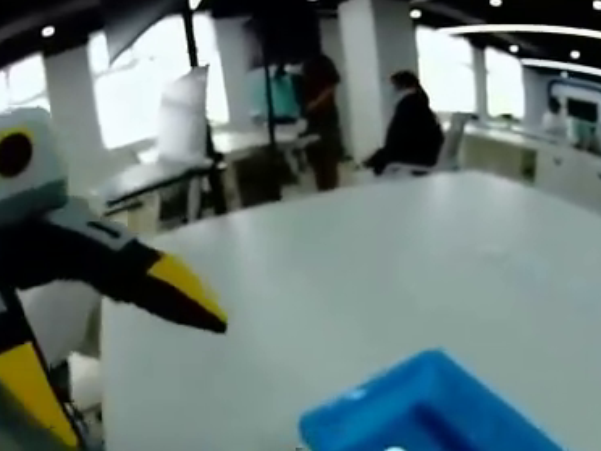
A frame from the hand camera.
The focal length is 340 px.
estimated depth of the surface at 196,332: 14 inches.
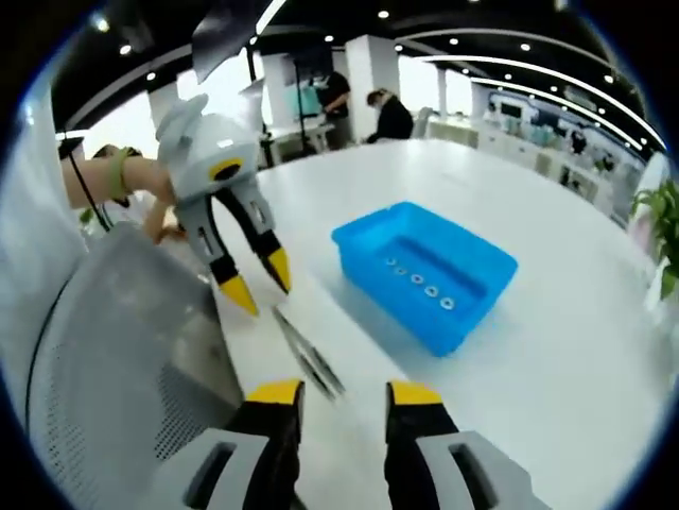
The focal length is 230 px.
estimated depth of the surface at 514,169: 24 inches.
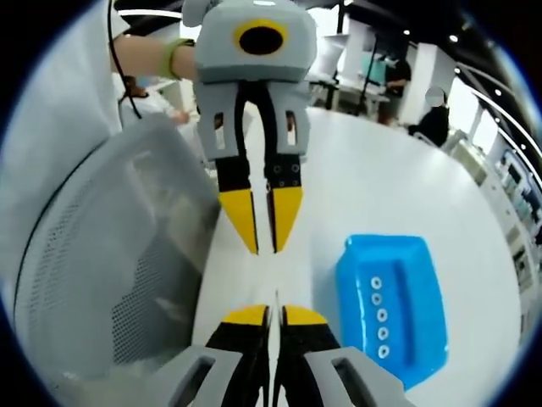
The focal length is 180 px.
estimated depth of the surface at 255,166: 12 inches.
